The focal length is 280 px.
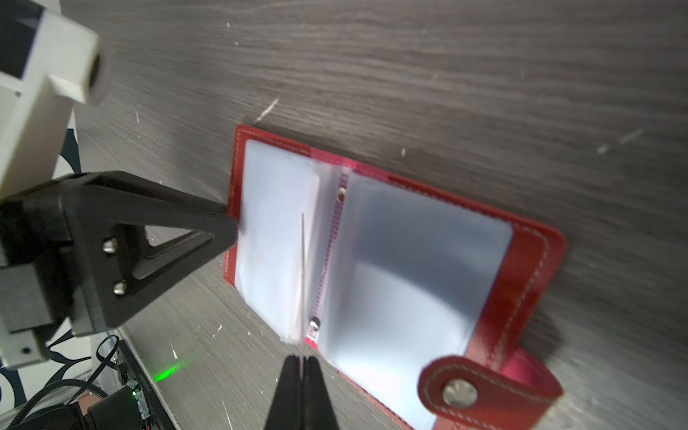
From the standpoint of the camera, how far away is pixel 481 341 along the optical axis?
0.11 m

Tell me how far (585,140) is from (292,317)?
141 mm

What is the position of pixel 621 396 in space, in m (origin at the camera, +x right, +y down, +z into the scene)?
(0.082, 0.050, 0.096)

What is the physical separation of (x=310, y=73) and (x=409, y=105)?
0.172ft

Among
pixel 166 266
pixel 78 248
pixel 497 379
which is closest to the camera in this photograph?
pixel 497 379

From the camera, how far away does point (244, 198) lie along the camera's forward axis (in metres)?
0.17

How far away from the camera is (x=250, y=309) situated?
0.20 meters

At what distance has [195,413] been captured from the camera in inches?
11.82

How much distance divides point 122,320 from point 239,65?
0.15 metres

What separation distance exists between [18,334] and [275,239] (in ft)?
0.38

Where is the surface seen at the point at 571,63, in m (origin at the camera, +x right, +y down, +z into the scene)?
(0.063, -0.040, 0.086)

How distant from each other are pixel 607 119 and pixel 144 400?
527mm

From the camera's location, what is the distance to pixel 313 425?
65 millimetres

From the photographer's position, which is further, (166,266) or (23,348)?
(166,266)

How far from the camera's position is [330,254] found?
144 millimetres

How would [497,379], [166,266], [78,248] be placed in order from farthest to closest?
[166,266] > [78,248] > [497,379]

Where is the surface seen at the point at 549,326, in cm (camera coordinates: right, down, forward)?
(6.6, 3.4, 10.2)

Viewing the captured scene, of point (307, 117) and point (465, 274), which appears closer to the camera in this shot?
point (465, 274)

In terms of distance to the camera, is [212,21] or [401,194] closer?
[401,194]

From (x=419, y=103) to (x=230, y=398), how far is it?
26.9 centimetres

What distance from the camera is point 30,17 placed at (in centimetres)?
9.4

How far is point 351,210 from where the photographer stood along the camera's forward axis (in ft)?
0.42

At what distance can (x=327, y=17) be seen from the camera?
0.12 m
